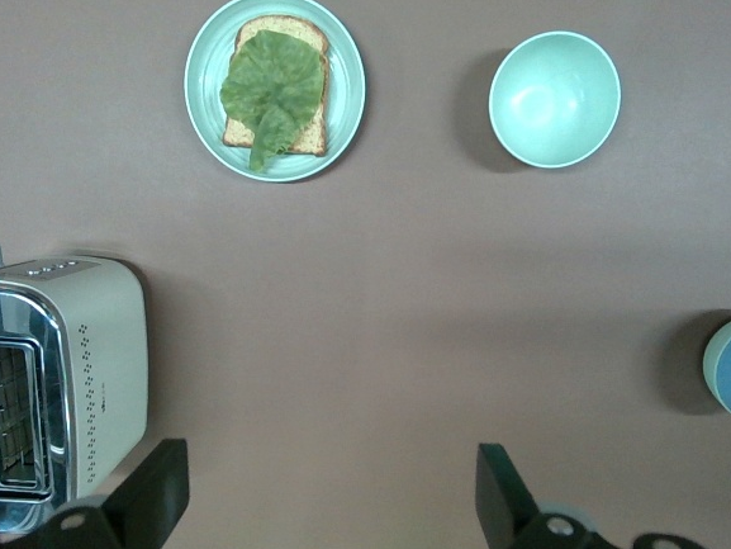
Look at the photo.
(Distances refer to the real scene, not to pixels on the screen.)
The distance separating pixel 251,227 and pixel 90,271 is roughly 18.0 cm.
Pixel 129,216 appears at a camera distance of 59.1 cm.
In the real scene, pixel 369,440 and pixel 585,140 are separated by 44.1 cm, point to point.
